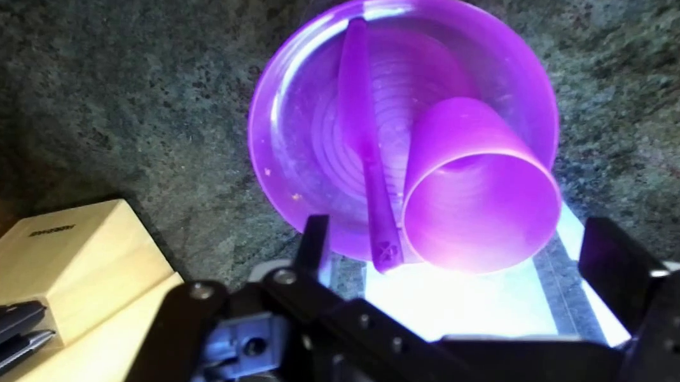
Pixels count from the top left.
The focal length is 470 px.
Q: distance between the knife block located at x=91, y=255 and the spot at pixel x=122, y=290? around 4.1cm
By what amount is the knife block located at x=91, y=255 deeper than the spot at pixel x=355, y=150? around 6.5cm
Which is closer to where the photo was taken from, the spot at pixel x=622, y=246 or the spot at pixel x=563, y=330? the spot at pixel x=622, y=246
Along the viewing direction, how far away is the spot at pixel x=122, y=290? around 38.1cm
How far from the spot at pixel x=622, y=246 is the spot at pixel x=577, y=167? around 24.5cm
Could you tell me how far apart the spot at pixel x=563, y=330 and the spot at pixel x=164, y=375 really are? around 46.0cm
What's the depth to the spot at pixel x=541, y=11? around 28.9cm
